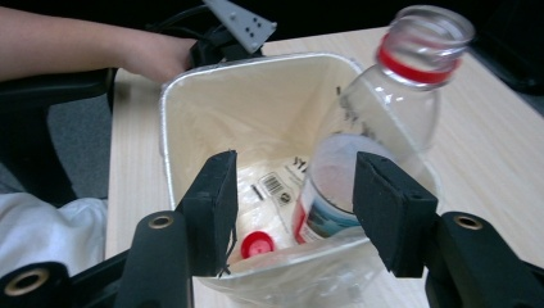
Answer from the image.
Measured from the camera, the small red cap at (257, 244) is 0.264 m away.
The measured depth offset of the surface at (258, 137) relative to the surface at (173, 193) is 0.137 m.
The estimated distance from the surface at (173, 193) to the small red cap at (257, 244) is 0.131 m.
